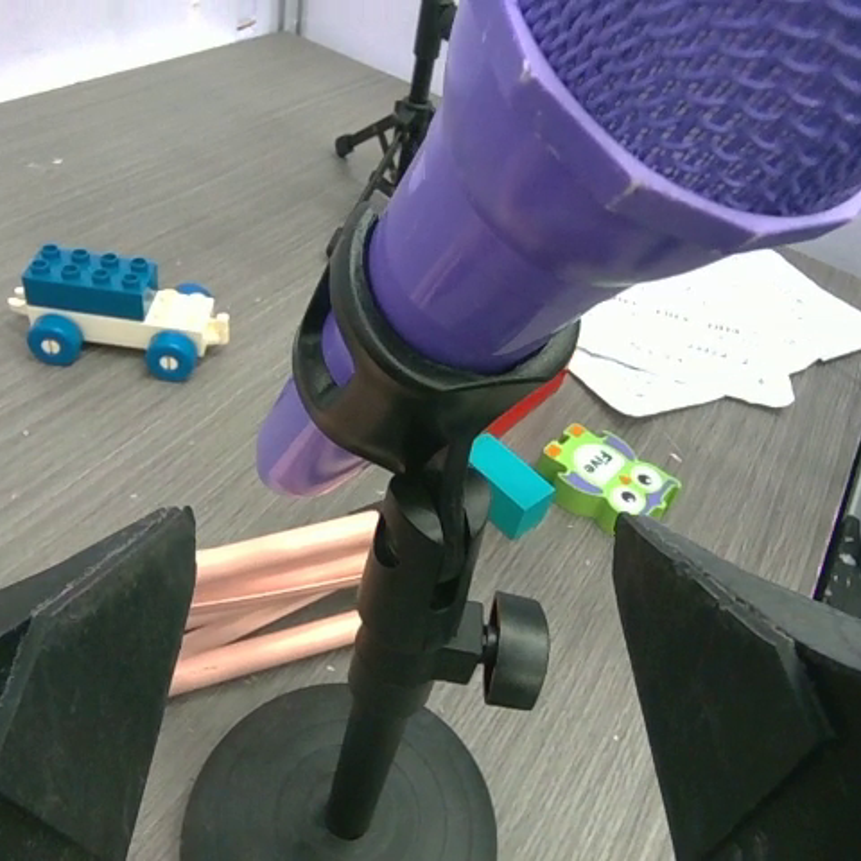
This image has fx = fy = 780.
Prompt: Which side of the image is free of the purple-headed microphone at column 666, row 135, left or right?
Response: left

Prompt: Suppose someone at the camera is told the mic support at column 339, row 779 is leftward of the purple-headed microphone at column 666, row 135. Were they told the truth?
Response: yes

